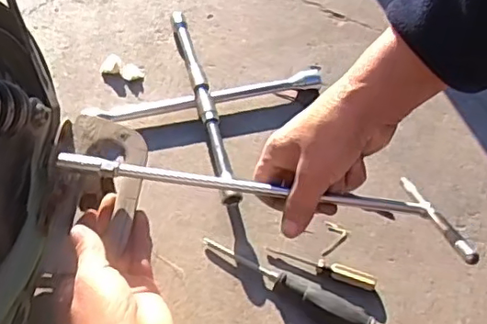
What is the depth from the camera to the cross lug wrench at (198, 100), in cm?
76.6
